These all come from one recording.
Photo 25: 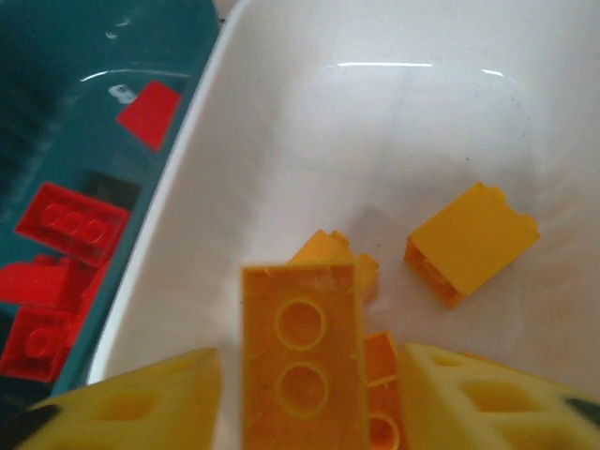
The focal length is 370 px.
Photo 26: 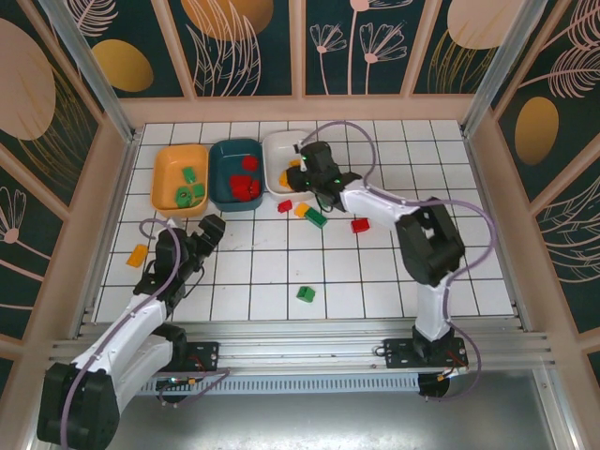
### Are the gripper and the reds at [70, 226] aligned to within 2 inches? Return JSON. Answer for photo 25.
{"result": false}

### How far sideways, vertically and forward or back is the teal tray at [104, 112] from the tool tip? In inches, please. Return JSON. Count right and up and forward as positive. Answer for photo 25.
{"right_in": -5.4, "up_in": 1.2, "forward_in": 7.5}

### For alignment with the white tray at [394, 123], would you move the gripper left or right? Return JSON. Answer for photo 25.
{"result": "right"}

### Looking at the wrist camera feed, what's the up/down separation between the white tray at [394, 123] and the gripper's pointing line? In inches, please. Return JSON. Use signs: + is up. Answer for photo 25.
{"up_in": 1.3}

